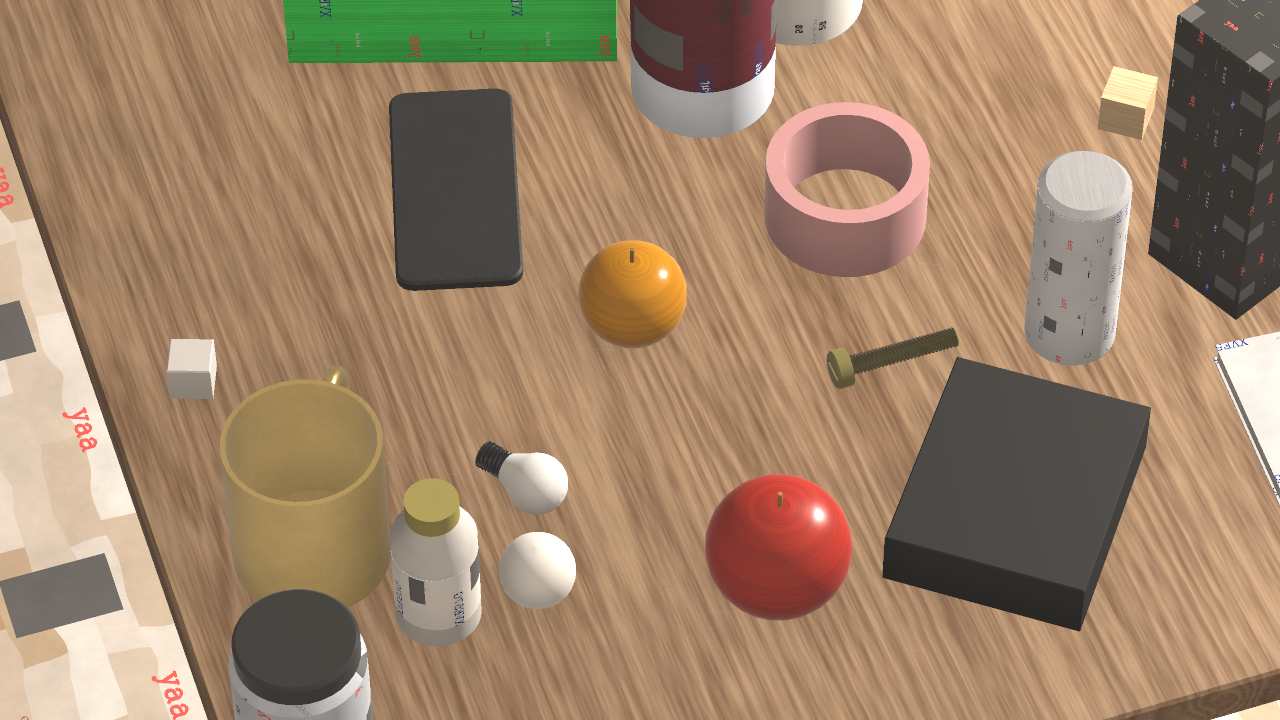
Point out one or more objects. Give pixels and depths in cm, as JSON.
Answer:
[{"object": "can", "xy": [1077, 257], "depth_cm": 255.7}, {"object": "bulb", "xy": [526, 477], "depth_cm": 254.1}]

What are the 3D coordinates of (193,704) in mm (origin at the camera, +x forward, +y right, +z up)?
(3233, -318, -246)

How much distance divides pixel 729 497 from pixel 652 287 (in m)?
0.167

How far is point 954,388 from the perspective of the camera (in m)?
2.575

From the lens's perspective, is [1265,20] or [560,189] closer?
[1265,20]

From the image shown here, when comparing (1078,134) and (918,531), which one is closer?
(918,531)

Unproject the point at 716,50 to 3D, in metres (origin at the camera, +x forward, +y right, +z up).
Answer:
(2.693, 0.045, 0.184)

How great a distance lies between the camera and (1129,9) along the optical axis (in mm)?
2819

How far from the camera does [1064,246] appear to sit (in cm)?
255.3

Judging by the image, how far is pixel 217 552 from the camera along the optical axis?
2549 mm

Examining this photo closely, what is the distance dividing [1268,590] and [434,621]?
46.5 centimetres

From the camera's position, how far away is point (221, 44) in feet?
9.197

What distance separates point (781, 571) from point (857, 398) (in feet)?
0.614

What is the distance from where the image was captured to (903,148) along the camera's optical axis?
2690mm

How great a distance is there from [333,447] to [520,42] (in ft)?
1.165

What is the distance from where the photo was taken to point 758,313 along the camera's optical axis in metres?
2.661

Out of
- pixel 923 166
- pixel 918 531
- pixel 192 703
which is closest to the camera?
pixel 918 531

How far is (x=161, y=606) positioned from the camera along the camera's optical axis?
3.289 metres
